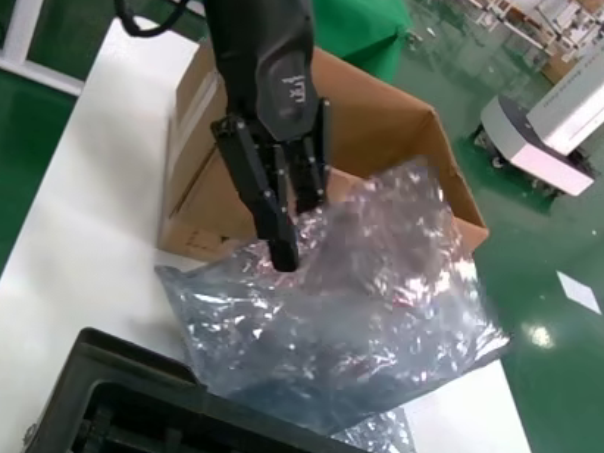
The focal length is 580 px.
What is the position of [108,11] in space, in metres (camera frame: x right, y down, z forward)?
(-0.735, -0.817, 2.208)

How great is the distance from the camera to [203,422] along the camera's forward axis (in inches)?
12.49

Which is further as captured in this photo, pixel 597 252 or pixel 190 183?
pixel 597 252

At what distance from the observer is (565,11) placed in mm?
6158

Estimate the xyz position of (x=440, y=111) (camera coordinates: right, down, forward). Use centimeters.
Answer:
(84.5, -70.5, 349.3)

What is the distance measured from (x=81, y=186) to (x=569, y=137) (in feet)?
10.346

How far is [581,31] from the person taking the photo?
6.005 meters

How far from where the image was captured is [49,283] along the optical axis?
0.497 meters

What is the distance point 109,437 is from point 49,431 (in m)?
0.042

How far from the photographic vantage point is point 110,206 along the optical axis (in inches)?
23.32

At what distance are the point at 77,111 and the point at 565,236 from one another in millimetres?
3147

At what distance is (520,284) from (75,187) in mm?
2347

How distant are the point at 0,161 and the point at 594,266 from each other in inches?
118.41

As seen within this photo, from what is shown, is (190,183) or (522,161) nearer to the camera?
(190,183)

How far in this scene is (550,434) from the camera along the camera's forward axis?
194.7 centimetres

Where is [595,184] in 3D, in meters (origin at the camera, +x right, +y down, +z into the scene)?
(2.257, -0.321, 4.319)

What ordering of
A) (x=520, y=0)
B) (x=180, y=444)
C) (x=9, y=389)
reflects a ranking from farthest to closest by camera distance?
(x=520, y=0) > (x=9, y=389) > (x=180, y=444)

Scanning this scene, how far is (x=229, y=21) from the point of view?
0.319 m

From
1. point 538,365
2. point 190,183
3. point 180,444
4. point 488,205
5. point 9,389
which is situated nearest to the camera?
point 180,444

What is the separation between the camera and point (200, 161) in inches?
20.88

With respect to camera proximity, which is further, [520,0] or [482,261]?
[520,0]

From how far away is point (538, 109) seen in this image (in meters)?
3.282

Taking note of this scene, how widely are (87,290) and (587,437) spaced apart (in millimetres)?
2105
